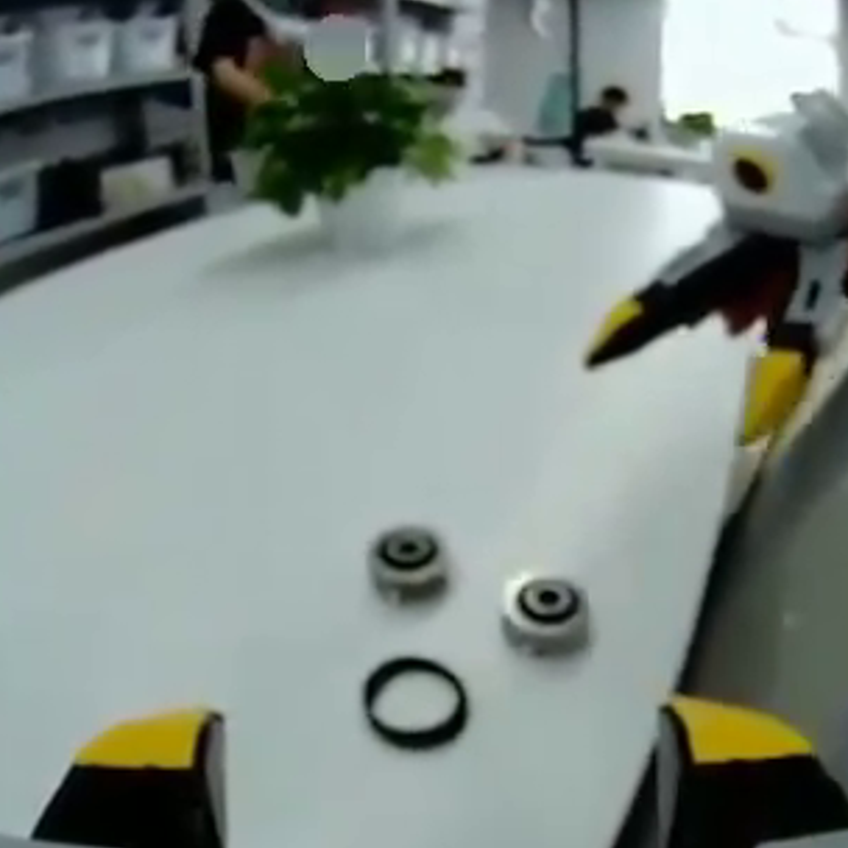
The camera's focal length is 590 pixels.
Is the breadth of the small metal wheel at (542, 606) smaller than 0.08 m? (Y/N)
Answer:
Y
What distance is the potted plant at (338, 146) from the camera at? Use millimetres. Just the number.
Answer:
774
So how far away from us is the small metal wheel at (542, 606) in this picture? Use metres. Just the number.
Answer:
0.264
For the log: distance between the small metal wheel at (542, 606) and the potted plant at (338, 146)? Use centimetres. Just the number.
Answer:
73.7
